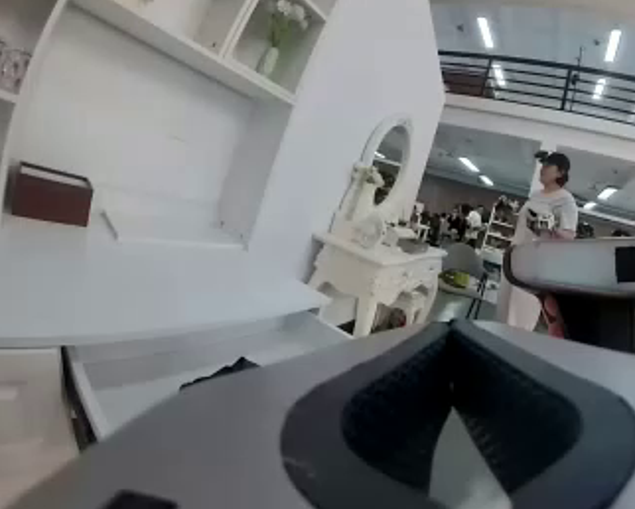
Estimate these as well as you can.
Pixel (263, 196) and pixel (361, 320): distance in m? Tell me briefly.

That's roughly 0.81 meters.

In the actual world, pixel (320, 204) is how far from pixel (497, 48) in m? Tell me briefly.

It comes to 5.50 meters.

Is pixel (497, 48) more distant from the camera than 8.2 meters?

no

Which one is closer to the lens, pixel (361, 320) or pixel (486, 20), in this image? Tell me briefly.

Going with pixel (361, 320).

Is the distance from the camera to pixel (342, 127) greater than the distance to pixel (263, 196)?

yes

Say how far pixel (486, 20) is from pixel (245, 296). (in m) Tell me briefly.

Looks like 5.99 meters.

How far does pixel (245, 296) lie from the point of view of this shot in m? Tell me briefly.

Somewhere near 0.76 meters.

